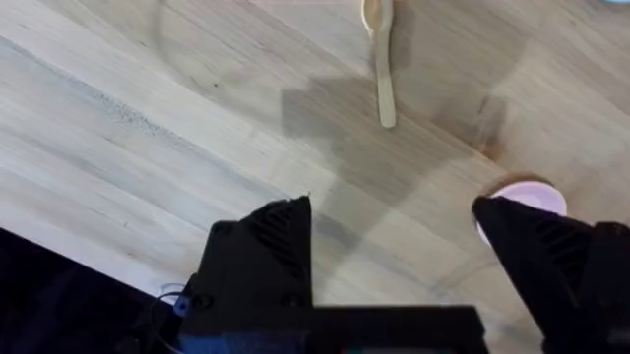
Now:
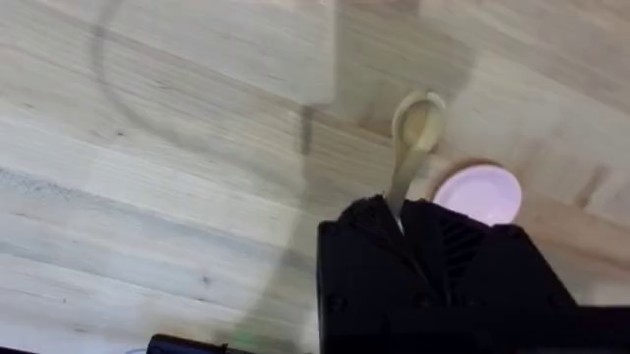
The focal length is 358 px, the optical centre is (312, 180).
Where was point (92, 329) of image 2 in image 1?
[142, 256]
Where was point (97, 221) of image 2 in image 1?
[174, 160]
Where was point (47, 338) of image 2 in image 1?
[102, 256]
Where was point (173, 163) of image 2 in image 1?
[255, 122]
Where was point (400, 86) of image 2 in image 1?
[480, 91]
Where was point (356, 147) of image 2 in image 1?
[424, 140]
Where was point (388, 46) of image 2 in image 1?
[479, 53]
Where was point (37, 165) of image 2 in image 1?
[136, 99]
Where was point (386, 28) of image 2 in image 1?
[482, 35]
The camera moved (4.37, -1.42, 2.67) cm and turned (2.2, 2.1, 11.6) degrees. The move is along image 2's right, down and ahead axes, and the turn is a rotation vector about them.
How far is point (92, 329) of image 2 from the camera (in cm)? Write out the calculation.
Match in image 1: (142, 256)
Lens distortion: small
With the camera's turn undone = (142, 256) rotated by (-2.2, -2.1, -11.6) degrees = (145, 307)
Disparity in x = 145 - 92 = 53 px
Pixels from centre = 145 - 312 = -167 px
Depth = (focal length * move right - pixels from centre * move ahead) / disparity = (358 * 4.37 - (-167) * 2.67) / 53 = (1564.46 - (-445.89)) / 53 = 2010.35 / 53 = 37.9 cm
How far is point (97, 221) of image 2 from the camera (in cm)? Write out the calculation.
Match in image 1: (174, 160)
Lens distortion: small
With the camera's turn undone = (174, 160) rotated by (-2.2, -2.1, -11.6) degrees = (159, 203)
Disparity in x = 159 - 97 = 62 px
Pixels from centre = 159 - 312 = -153 px
Depth = (focal length * move right - pixels from centre * move ahead) / disparity = (358 * 4.37 - (-153) * 2.67) / 62 = (1564.46 - (-408.51)) / 62 = 1972.97 / 62 = 31.8 cm
